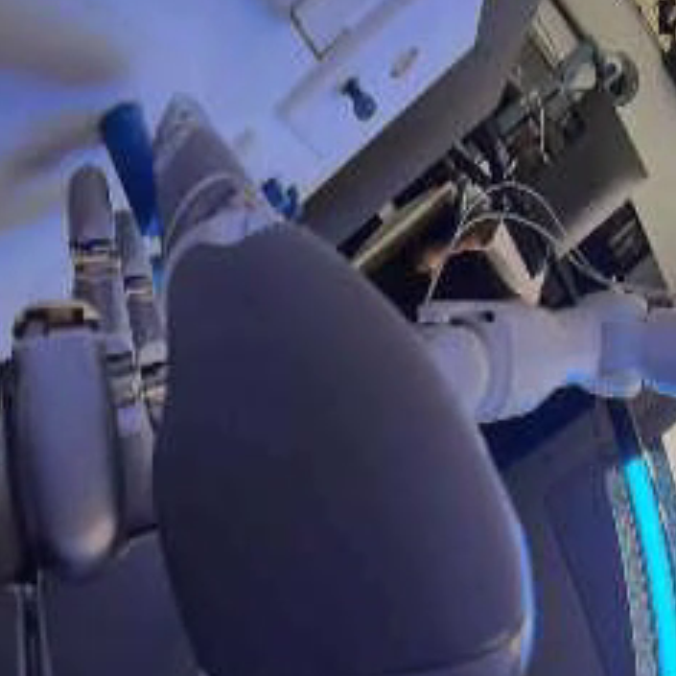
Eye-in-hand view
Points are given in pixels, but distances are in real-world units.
What distance separates the spot at 142,15 from the spot at 306,50? -> 0.095 meters
What's the depth of the spot at 306,50 in this frame? -> 0.172 meters
Estimate the real-world distance between the spot at 340,96 and the spot at 148,76. -> 0.135 meters
Is the spot at 286,133 nearer than 0.1 meters to the camera or not? -> Nope
If you measured from the camera, would the spot at 142,15 or the spot at 148,76 be closer? -> The spot at 142,15
